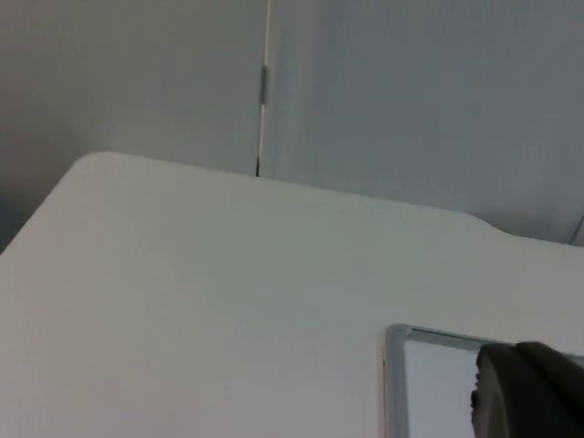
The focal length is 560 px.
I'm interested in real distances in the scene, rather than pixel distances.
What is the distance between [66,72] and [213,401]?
420mm

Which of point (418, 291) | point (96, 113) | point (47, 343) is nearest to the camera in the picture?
point (47, 343)

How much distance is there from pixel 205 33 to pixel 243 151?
14.5 centimetres

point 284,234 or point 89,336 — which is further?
point 284,234

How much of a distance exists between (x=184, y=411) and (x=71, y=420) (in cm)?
7.9

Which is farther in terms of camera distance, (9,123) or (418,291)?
(9,123)

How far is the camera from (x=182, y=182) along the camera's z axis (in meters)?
0.666

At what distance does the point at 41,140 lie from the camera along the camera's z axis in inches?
27.44

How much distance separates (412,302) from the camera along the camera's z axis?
555 millimetres

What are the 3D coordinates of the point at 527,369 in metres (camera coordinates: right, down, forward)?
(0.042, 0.026, 0.103)

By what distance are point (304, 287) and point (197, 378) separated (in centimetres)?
14.7

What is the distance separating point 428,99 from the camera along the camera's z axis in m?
0.620

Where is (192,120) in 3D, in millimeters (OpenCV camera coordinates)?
(-121, -128, 662)

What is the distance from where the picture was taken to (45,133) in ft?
2.264

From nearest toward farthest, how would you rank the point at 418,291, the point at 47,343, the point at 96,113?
1. the point at 47,343
2. the point at 418,291
3. the point at 96,113

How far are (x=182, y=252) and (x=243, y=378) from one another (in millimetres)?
164

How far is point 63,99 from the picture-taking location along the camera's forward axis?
660mm

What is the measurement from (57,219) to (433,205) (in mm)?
438

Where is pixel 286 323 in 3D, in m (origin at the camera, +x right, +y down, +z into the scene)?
(-0.008, 0.086, 0.509)

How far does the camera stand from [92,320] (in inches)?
18.86

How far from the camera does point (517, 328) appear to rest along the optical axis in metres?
0.547

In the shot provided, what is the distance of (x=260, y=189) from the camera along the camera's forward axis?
67.8cm
